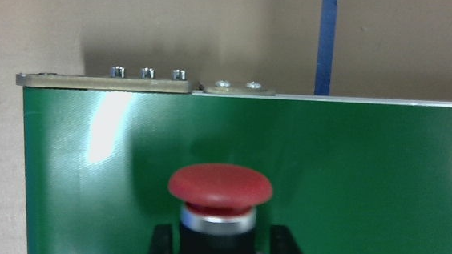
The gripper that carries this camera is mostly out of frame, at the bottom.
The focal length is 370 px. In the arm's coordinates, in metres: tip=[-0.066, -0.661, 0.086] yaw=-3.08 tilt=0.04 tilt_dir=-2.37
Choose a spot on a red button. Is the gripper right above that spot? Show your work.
Red button: pixel (219, 195)
Where the gripper would land: (226, 246)
Gap right in the image ~ -0.004 m
Gap up in the image ~ 0.028 m
Image right, in the arm's axes = (cos(yaw), sin(yaw)) = (cos(-3.08), sin(-3.08)) = (-0.998, -0.062)
Image up, in the arm's axes = (-sin(yaw), cos(yaw)) = (0.062, -0.998)
Move = gap right * image right + gap up * image up = -0.004 * (-0.998, -0.062) + 0.028 * (0.062, -0.998) = (0.006, -0.028) m
Goal = tip + move = (-0.066, -0.661) + (0.006, -0.028) = (-0.060, -0.689) m
Length of the move = sqrt(0.006**2 + (-0.028)**2) = 0.029 m
Lined up (within 0.02 m)? 0.029 >= 0.02, so no
